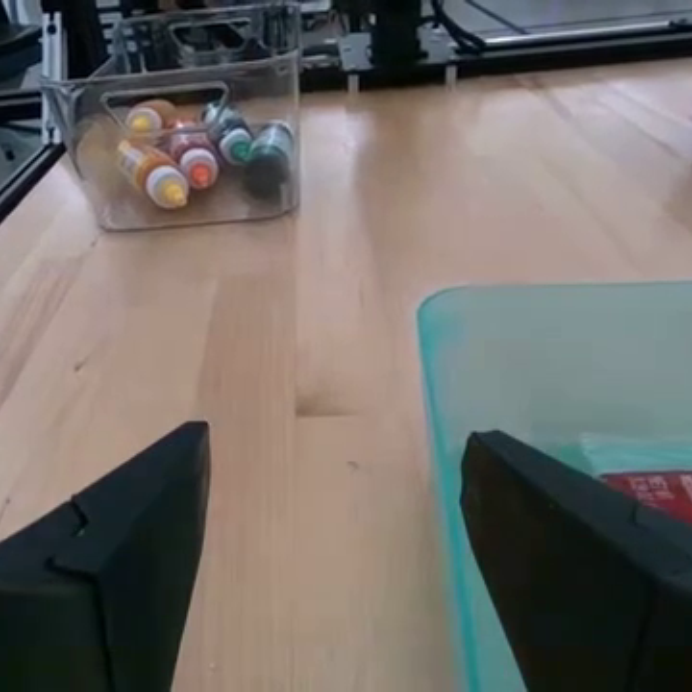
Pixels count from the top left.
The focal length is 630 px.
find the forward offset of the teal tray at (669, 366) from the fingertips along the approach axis 10.8 centimeters
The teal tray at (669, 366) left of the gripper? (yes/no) No
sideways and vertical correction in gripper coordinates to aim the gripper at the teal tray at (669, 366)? 12.7 centimeters right, 3.0 centimeters down
